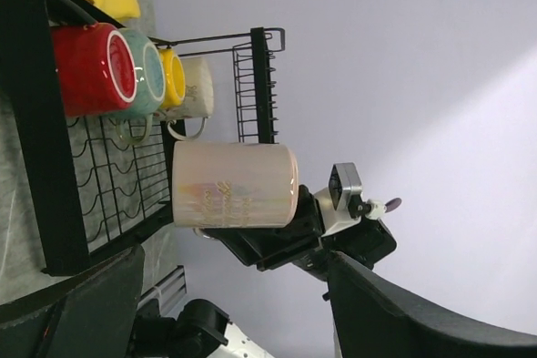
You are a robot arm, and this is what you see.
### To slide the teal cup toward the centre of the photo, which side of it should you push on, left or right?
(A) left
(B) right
(A) left

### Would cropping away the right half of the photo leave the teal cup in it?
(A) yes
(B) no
(A) yes

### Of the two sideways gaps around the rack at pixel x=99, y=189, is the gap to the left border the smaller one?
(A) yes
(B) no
(A) yes

